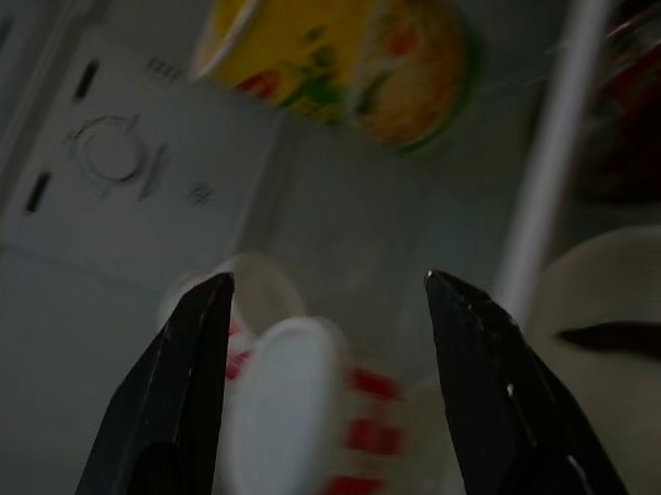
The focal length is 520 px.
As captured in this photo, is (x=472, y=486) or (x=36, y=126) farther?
(x=36, y=126)

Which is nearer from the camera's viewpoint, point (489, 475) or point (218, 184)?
point (489, 475)

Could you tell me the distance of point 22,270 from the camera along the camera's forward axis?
332 millimetres

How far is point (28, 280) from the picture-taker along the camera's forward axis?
13.13 inches

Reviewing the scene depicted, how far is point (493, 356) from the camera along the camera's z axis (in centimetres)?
8.0

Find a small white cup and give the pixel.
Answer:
(291, 435)

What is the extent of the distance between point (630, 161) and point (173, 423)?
38.7cm

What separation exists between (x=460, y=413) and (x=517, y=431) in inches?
0.83

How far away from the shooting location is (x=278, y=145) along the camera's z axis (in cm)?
40.4

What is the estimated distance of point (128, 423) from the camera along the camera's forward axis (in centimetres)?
6.8

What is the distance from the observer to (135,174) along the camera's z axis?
0.36 m

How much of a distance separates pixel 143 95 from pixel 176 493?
34.4cm

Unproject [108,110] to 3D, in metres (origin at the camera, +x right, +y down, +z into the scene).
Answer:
(-0.157, -0.097, 0.352)

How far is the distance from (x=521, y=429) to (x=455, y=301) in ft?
0.10

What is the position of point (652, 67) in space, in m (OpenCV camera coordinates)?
(0.225, -0.126, 0.365)

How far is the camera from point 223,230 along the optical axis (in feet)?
1.27

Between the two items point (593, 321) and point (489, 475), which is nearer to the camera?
point (489, 475)

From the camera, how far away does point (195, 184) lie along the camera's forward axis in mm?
379
